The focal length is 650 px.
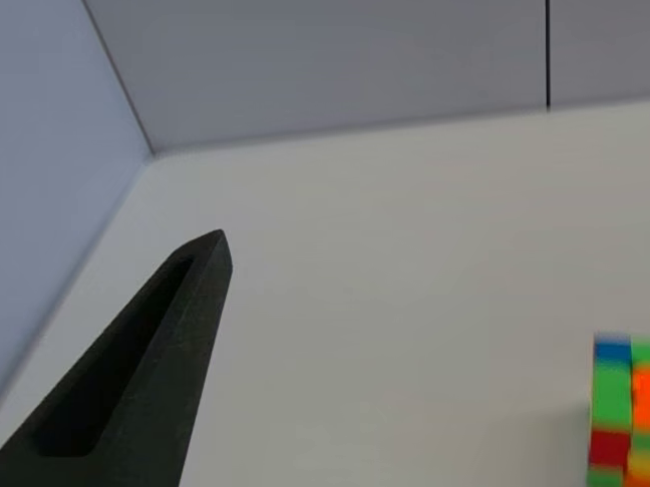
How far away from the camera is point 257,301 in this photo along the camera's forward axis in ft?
1.578

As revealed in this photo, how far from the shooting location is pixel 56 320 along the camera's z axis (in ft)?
1.697

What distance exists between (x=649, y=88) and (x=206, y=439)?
504 millimetres

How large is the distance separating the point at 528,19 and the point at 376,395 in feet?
1.225

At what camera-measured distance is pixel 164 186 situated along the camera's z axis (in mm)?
642

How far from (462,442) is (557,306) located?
0.119 meters

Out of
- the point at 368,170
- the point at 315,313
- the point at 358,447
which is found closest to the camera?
the point at 358,447

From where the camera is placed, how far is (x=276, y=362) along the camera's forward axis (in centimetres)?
42.9

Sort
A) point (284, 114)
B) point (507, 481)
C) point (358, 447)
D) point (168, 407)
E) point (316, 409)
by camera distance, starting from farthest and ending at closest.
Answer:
point (284, 114), point (316, 409), point (358, 447), point (507, 481), point (168, 407)

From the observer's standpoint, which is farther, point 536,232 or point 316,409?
point 536,232

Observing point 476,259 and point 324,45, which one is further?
point 324,45

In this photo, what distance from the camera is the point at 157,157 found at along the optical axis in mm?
694

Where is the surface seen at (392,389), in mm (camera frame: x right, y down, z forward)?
(42, 89, 388)

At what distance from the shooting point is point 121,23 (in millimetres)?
622

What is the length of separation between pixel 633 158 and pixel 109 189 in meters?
0.460

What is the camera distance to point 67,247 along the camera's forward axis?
21.92 inches

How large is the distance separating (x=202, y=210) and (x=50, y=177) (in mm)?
117

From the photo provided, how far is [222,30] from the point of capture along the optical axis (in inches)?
24.14

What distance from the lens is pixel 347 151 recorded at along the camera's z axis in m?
0.621

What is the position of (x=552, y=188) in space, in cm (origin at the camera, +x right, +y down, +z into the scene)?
(18.4, -4.5, 50.5)

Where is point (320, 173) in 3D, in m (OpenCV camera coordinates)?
(-0.002, -0.063, 0.602)

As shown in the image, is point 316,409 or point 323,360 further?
point 323,360

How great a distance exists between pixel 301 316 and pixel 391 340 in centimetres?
7.1
